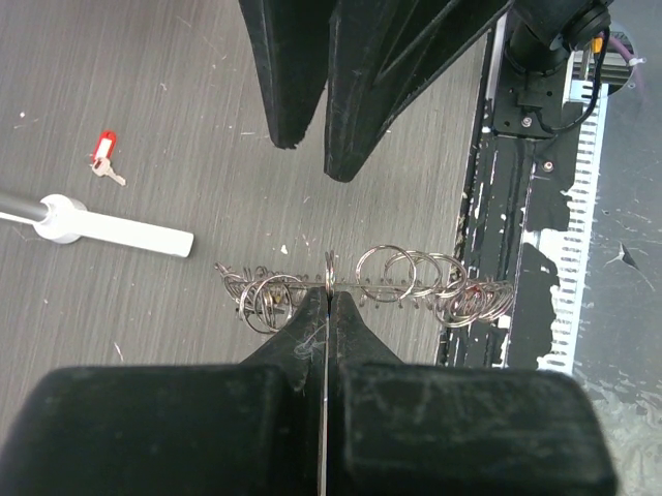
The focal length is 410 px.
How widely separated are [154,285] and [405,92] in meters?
0.45

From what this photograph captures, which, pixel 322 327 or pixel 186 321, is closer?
pixel 322 327

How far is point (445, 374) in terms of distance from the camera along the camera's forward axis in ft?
0.12

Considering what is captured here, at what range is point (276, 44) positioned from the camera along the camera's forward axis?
0.11 meters

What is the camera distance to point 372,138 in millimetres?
132

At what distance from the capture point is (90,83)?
0.54 m

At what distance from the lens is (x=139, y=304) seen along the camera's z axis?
49.6cm

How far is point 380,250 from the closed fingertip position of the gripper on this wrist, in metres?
0.32

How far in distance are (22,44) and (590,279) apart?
788 millimetres

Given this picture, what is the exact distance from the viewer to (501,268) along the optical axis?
1.438 ft

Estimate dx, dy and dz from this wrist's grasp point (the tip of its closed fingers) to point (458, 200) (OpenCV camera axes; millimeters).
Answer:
(145, -72, 304)

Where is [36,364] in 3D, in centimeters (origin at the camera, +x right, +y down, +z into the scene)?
(-37.3, 14.5, 50.7)

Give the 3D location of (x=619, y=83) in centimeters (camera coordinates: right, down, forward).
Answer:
(31.6, -18.3, 44.0)

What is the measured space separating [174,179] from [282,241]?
0.16 meters

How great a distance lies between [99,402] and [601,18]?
17.32 inches

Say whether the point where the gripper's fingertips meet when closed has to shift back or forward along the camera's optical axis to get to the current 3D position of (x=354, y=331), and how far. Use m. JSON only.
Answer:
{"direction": "back", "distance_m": 0.048}

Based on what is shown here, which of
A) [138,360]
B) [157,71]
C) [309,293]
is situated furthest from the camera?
[157,71]

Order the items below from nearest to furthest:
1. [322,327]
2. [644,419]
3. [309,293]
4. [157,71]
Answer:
1. [322,327]
2. [309,293]
3. [644,419]
4. [157,71]

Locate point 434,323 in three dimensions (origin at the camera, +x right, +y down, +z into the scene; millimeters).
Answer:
(114, 81, 443)

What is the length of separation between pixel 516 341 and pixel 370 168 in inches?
9.74

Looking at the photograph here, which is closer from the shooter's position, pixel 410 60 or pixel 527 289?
pixel 410 60

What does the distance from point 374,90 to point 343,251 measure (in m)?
0.36

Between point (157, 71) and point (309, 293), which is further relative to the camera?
point (157, 71)

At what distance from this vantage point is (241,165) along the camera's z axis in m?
0.50

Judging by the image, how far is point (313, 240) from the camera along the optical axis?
18.61 inches

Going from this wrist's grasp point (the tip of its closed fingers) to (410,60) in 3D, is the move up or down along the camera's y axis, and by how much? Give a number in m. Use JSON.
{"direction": "up", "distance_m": 0.073}

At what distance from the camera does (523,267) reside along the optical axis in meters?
0.43
